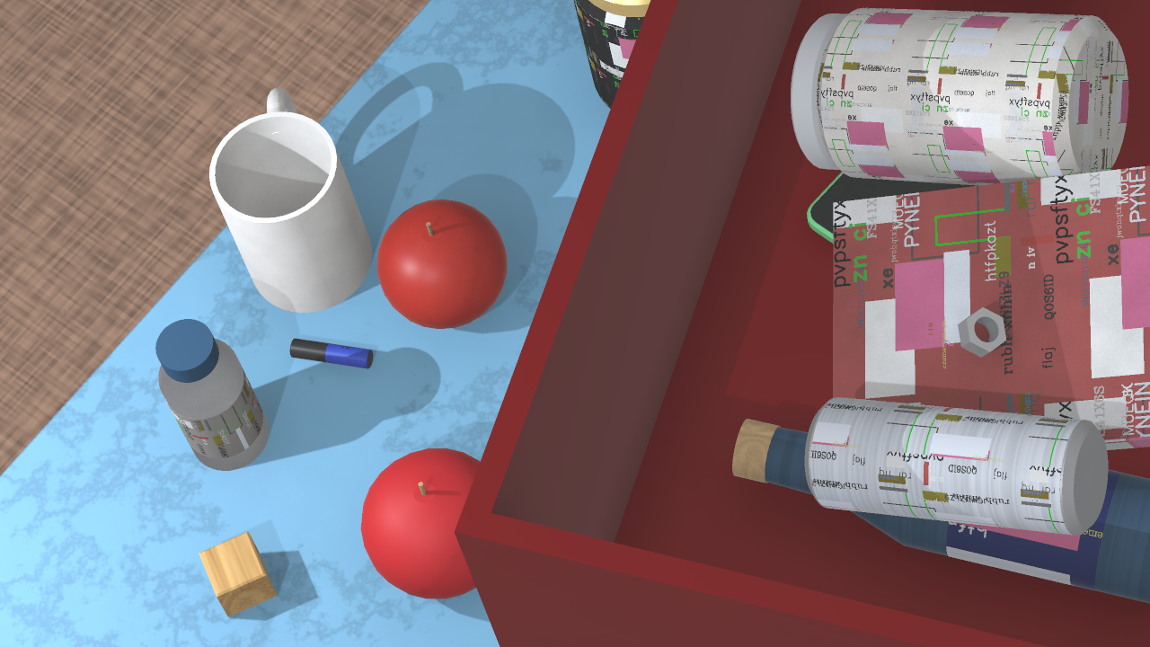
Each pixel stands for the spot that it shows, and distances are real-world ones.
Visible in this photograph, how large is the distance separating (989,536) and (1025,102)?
215 millimetres

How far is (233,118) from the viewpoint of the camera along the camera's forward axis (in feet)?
9.395

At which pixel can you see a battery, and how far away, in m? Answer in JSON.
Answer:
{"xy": [331, 353], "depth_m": 1.782}

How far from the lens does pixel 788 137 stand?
181.6 cm

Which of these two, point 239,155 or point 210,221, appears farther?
point 210,221

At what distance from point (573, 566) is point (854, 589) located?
0.251m

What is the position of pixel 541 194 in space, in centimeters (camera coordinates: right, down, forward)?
(-1.8, -7.1, 182.3)

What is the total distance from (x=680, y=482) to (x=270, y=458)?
0.725 ft

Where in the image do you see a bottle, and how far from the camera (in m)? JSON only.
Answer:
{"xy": [210, 396], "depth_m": 1.702}

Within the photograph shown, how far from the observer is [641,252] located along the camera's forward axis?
1.640 metres

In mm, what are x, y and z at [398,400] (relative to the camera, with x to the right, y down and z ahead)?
(-94, 41, 1773)

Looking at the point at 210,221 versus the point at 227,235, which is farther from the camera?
the point at 210,221

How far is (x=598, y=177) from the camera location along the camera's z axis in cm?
156.3

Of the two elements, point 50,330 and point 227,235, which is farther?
point 50,330

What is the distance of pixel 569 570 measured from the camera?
148.0cm

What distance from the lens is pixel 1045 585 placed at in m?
1.667

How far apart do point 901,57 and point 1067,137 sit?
0.095 meters

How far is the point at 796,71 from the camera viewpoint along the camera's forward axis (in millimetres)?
1657

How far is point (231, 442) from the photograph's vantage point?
1742mm
